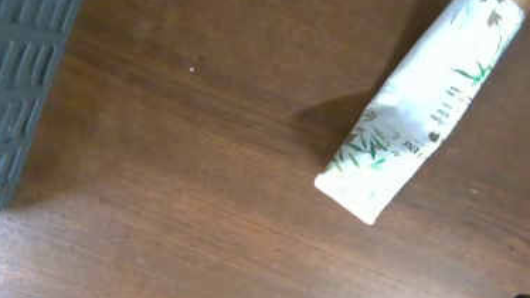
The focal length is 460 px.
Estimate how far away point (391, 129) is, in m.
0.34
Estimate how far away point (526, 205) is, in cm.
37.7
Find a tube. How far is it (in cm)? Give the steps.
Position in the image: (414, 111)
Edge pixels: (403, 60), (466, 106)
Apparent size = √((466 − 403)² + (106 − 60)²) = 78 px
Real size ≈ 5.8 cm
Depth = focal length × real size / apparent size = 460 × 5.8 / 78 = 34.2 cm
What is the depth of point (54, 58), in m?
0.33
